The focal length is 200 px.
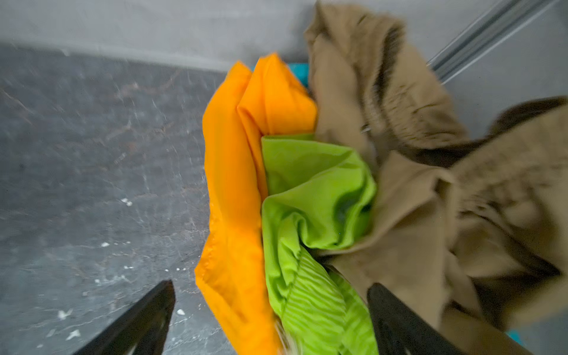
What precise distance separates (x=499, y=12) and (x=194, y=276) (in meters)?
0.508

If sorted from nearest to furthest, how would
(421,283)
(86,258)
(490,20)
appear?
(421,283)
(86,258)
(490,20)

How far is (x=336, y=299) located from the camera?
0.499 ft

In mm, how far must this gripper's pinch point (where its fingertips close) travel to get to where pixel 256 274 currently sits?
75

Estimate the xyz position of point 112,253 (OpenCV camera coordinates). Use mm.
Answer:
(-197, 87, 243)

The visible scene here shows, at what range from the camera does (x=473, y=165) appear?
16.9 cm

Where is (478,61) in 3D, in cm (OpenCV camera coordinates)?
(32.0, -16.9, 31.1)

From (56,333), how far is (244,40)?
404mm

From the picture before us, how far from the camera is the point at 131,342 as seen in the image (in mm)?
65

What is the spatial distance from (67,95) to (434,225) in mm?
459

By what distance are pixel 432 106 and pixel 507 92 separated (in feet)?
0.643

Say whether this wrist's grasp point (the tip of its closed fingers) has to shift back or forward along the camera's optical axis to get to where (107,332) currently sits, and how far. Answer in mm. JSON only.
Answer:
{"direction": "back", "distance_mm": 30}

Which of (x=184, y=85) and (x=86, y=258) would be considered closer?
(x=86, y=258)

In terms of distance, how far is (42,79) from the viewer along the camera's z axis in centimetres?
27.7

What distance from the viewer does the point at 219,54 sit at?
1.024ft

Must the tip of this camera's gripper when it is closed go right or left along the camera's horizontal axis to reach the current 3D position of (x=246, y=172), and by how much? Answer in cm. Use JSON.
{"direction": "left", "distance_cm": 2.4}

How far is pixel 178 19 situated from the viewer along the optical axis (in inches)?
10.35

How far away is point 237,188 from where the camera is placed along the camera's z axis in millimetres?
181

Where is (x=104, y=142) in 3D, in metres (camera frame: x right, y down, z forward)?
(-0.231, -0.045, 0.272)

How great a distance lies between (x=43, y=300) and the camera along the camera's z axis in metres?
0.220

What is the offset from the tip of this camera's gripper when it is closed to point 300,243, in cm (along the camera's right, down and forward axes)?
(2.3, 0.0, 6.8)

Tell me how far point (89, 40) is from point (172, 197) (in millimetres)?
246

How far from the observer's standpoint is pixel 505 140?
15.6 centimetres

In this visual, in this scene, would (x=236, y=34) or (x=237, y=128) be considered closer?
(x=237, y=128)

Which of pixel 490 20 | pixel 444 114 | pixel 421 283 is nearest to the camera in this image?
pixel 421 283

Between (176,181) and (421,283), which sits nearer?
(421,283)

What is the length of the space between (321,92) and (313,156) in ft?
0.208
